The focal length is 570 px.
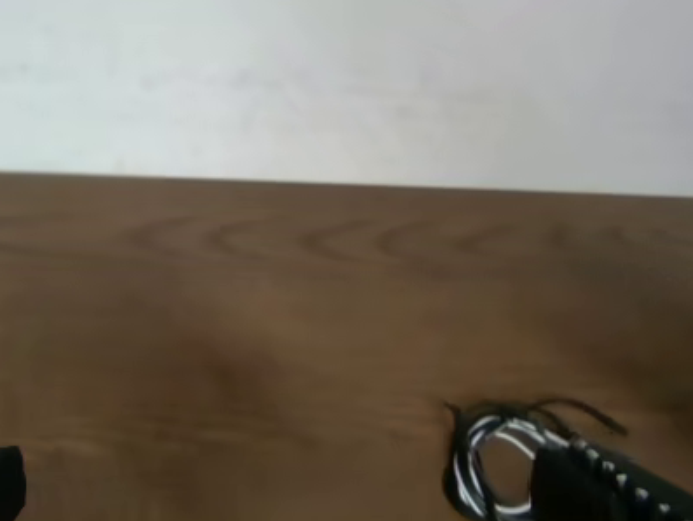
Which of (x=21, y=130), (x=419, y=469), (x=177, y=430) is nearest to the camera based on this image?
(x=177, y=430)

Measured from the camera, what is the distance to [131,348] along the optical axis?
53.3cm

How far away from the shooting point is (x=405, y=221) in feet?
2.427

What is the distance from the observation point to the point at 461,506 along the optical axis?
50.5cm

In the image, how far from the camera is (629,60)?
0.697 metres

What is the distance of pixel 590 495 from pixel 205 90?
60.8cm

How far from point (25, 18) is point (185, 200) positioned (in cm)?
25.4

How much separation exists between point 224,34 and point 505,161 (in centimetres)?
40.9

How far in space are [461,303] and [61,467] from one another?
1.472ft

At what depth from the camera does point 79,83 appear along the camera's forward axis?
577mm

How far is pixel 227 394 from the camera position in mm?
527

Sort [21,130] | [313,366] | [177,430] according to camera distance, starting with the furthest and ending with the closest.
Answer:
1. [21,130]
2. [313,366]
3. [177,430]

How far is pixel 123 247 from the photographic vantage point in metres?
0.609

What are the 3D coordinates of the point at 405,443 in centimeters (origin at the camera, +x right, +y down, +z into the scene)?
(5.4, 17.2, 54.0)

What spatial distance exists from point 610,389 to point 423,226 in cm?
27.8

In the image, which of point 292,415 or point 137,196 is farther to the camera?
point 137,196

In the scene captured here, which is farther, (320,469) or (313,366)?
(313,366)

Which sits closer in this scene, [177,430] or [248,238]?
[177,430]

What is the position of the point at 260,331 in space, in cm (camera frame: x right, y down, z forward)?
(-9.0, 7.3, 58.2)

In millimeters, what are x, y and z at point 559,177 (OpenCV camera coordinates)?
(293, -115, 830)

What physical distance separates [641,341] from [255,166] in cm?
50.1

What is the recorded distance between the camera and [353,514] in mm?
483

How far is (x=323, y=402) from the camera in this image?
54.6cm
